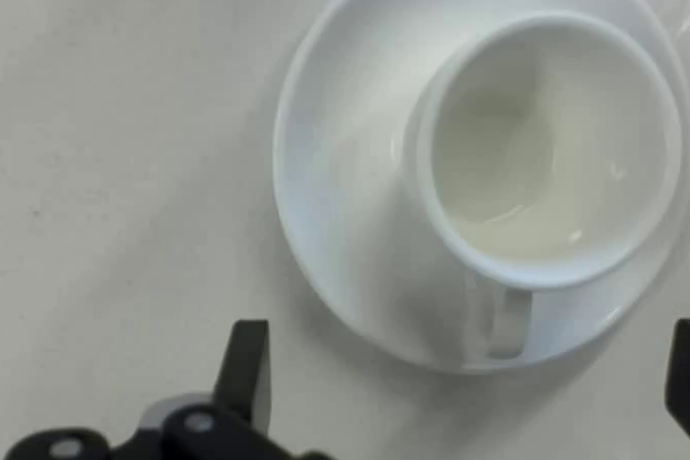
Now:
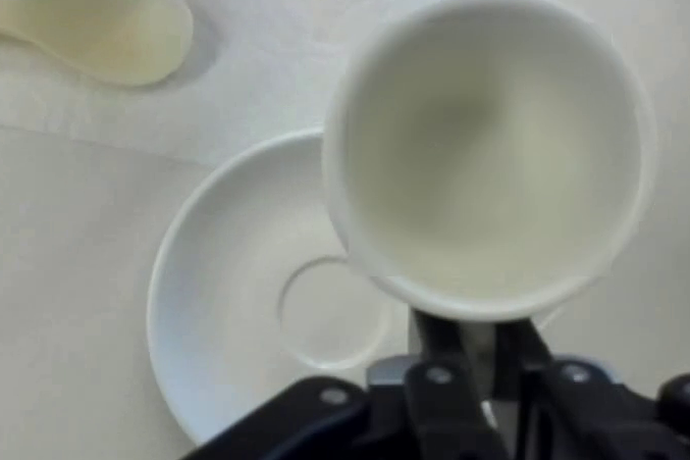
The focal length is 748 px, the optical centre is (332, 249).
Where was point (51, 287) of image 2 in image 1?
[141, 137]
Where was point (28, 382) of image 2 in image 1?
[122, 252]
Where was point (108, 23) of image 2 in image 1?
out of view
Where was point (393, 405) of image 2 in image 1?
on the gripper
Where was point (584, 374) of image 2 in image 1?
on the gripper
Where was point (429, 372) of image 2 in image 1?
on the gripper
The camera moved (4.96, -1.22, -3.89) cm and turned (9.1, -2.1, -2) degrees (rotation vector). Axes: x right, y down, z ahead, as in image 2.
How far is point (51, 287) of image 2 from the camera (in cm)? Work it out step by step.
In image 1: (141, 137)
Lens distortion: small
Corrected for the turn = (141, 137) rotated by (-9.1, 2.1, 2) degrees = (174, 251)
Parallax in x = 174 - 51 = 123 px
Pixels from centre = 174 - 332 = -158 px
Depth = (focal length * move right - pixels from centre * move ahead) / parallax = (748 * 4.96 - (-158) * (-3.89)) / 123 = (3710.08 - 614.62) / 123 = 3095.46 / 123 = 25.2 cm
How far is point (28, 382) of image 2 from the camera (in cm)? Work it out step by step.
In image 1: (122, 252)
Lens distortion: small
Corrected for the turn = (122, 252) rotated by (-9.1, 2.1, 2) degrees = (147, 364)
Parallax in x = 147 - 28 = 119 px
Pixels from centre = 147 - 332 = -185 px
Depth = (focal length * move right - pixels from centre * move ahead) / parallax = (748 * 4.96 - (-185) * (-3.89)) / 119 = (3710.08 - 719.65) / 119 = 2990.43 / 119 = 25.1 cm
